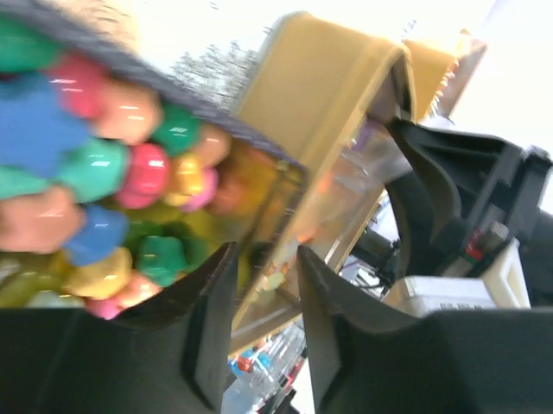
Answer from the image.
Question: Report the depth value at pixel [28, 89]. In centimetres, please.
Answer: ~8 centimetres

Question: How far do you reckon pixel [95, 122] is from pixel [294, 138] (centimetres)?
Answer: ~9 centimetres

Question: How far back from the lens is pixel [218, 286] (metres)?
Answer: ~0.10 metres

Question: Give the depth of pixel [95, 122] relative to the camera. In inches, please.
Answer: ~4 inches

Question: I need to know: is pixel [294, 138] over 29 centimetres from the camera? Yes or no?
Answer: No

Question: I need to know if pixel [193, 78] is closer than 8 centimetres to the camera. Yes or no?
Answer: No

